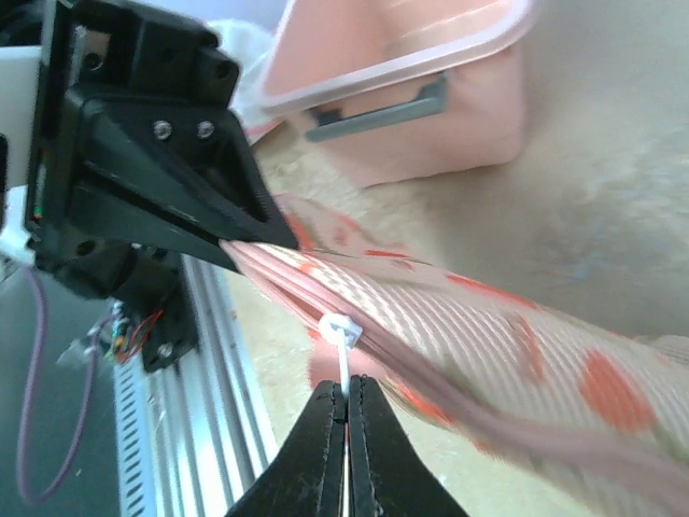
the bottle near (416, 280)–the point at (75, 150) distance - not in this picture
pink tub position in the image - (431, 75)
more distant: the point at (162, 117) or the point at (505, 125) - the point at (505, 125)
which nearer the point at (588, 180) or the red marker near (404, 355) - can't see any red marker
the point at (150, 223) distance from lens - 6 in
